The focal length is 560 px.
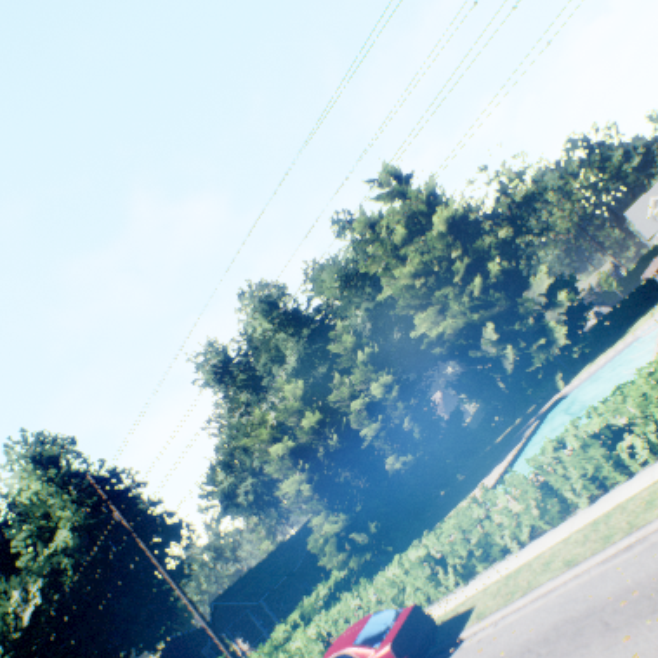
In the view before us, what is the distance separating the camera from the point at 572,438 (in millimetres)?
12974

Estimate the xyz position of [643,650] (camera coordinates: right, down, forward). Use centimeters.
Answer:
(411, 419, 657)

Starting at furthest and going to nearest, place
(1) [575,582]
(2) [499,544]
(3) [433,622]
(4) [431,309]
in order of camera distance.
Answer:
1. (4) [431,309]
2. (2) [499,544]
3. (3) [433,622]
4. (1) [575,582]

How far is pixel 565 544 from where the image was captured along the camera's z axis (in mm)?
11849

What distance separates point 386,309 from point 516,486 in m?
57.3

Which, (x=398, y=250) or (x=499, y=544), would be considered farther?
(x=398, y=250)

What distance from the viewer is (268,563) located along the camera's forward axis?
42.8m

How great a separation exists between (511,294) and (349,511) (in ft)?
83.0

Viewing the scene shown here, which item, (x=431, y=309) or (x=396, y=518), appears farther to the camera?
(x=431, y=309)

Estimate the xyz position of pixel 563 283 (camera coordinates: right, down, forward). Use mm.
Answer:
(19369, -3498, 45509)

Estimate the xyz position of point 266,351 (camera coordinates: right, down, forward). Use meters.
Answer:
(-5.56, 2.34, 51.36)

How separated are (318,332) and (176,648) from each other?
36.8 meters

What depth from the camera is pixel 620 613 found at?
775 cm

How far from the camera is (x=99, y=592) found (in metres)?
33.4

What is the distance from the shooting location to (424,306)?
4978 centimetres

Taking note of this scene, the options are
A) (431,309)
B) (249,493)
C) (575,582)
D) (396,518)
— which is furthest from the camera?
(249,493)

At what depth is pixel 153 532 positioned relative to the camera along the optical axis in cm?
4622

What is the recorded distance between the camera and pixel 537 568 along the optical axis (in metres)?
11.8

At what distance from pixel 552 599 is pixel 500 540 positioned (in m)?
4.28

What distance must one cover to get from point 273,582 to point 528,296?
97.9ft

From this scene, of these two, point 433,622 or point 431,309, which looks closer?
point 433,622

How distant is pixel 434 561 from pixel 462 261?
34539 millimetres

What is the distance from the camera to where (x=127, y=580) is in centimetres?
3708
